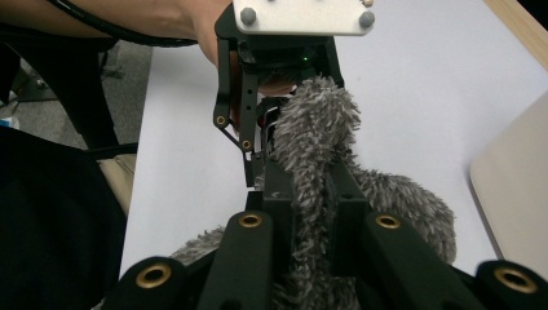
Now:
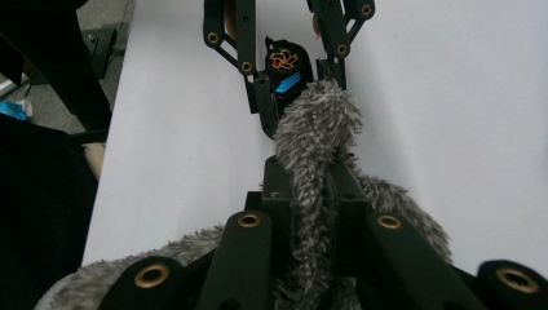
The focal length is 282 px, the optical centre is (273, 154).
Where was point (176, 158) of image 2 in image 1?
[192, 171]
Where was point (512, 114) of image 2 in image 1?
[441, 141]
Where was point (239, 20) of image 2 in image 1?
moved
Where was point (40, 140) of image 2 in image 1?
[63, 156]
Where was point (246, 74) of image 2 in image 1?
moved
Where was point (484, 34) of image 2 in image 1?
[424, 80]
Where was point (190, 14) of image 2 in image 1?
[198, 57]
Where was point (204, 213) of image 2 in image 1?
[216, 213]
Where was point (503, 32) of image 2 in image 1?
[437, 80]
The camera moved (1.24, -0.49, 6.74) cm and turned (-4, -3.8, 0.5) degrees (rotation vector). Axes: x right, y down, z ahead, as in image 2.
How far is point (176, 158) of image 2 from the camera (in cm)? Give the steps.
Match in image 1: (192, 171)
Lens distortion: small
With the camera's turn undone = (192, 171) rotated by (4, 3.8, -0.5) degrees = (212, 152)
Parallax in x = 212 - 176 = 36 px
Pixels from centre = 212 - 273 = -61 px
Depth = (focal length * move right - pixels from centre * move ahead) / parallax = (282 * 1.24 - (-61) * 6.74) / 36 = (349.68 - (-411.14)) / 36 = 760.82 / 36 = 21.1 cm
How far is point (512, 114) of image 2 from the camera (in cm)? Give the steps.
Match in image 1: (441, 141)
Lens distortion: small
With the camera's turn undone = (441, 141) rotated by (4, 3.8, -0.5) degrees = (468, 119)
Parallax in x = 468 - 512 = -44 px
Pixels from centre = 468 - 273 = 195 px
Depth = (focal length * move right - pixels from centre * move ahead) / parallax = (282 * 1.24 - 195 * 6.74) / (-44) = (349.68 - 1314.3) / (-44) = -964.62 / (-44) = 21.9 cm
